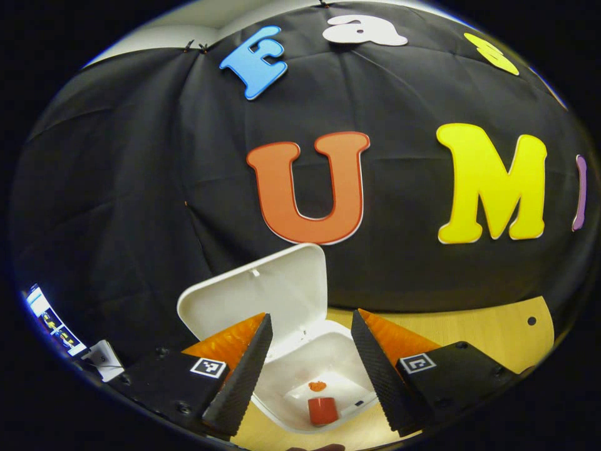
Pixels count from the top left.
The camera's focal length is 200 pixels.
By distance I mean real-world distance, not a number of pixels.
Euclidean the point at (476,297)–the point at (312,348): 50.9 cm.
the point at (203,313) depth (from camera): 16.5 cm.
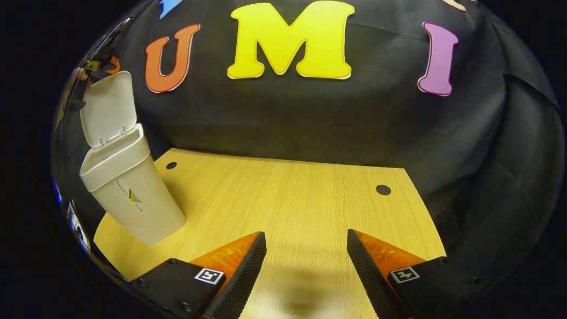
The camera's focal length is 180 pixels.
Euclidean the point at (415,185)–the point at (234,273): 77.5 cm.
the point at (258,88) depth (from camera): 46.9 cm.
